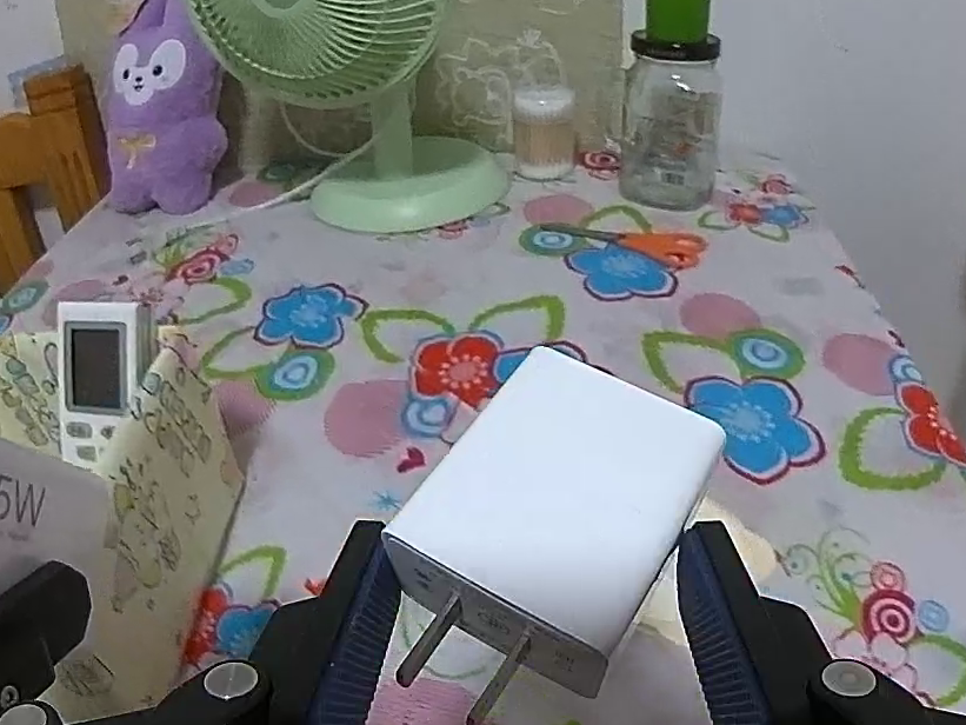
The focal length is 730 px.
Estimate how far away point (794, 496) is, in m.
0.335
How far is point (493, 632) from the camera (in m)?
0.108
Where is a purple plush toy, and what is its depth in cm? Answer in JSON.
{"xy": [167, 142], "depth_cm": 58.4}
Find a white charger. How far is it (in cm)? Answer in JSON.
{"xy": [540, 530], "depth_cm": 10.6}
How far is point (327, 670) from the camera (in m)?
0.081
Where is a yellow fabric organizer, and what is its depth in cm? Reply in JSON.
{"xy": [174, 472], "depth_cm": 26.6}
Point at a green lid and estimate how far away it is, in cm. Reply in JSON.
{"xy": [677, 4], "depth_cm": 49.7}
